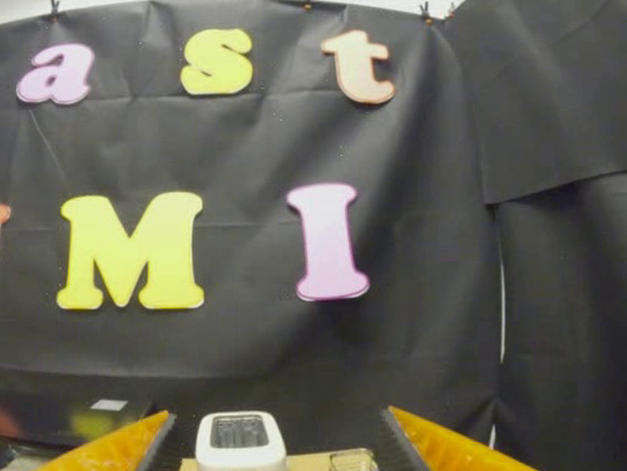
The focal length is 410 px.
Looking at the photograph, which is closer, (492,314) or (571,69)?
(571,69)

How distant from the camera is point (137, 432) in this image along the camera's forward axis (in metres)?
0.11

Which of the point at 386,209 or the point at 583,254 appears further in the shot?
the point at 386,209

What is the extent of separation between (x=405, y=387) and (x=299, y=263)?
438 mm

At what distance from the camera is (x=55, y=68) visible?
2.959 ft

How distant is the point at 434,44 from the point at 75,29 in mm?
1145

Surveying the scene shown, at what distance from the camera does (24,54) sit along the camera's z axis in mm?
869

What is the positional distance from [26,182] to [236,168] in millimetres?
552

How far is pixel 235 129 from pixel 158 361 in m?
0.67

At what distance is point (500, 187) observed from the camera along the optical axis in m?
1.00

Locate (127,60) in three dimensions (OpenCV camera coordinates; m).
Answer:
(-0.511, -0.580, 0.969)

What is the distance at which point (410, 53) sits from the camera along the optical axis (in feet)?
3.72

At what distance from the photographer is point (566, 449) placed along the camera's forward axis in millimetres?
654

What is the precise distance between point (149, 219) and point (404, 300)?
25.82 inches

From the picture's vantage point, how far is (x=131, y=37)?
0.99 meters

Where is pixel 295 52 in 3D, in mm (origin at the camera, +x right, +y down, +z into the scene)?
(-38, -612, 1079)

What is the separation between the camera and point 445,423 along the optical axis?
35.78 inches

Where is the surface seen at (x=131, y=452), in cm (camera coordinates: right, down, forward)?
(-5.5, 7.7, 10.0)

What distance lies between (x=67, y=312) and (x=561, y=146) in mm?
1218

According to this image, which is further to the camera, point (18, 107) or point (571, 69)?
point (18, 107)

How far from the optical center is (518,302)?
924mm
